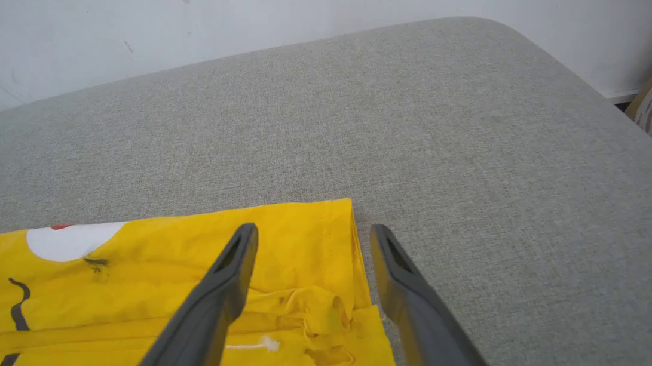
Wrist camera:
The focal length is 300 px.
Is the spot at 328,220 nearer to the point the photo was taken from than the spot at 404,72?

Yes.

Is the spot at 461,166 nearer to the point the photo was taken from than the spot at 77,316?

No.

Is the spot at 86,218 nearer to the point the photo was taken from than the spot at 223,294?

No.

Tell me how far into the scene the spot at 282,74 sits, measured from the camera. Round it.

13 in.

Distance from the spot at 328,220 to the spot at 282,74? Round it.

8 in.

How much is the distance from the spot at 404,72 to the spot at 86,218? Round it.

12 in.

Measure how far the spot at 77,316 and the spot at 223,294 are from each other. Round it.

6 in.

